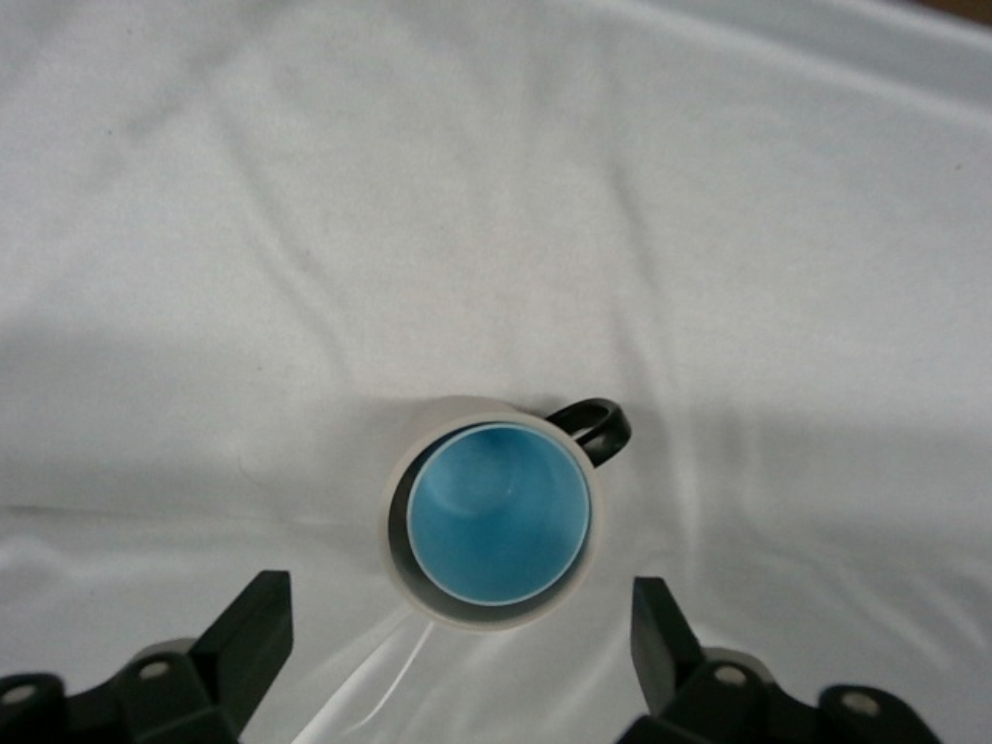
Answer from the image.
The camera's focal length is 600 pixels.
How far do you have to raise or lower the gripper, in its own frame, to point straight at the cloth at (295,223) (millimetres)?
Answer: up: 127 mm
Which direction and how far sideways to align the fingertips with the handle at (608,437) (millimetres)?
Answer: right: 57 mm
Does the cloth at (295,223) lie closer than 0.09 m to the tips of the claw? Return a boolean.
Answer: false
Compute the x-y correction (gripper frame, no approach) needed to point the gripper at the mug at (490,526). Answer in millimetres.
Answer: right: 5 mm, down: 27 mm
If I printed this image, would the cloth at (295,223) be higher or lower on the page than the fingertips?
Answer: higher
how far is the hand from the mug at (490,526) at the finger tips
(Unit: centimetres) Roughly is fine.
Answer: 15 cm
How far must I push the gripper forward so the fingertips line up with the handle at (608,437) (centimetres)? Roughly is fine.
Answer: 10 cm
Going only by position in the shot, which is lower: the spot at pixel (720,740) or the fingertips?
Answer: the spot at pixel (720,740)
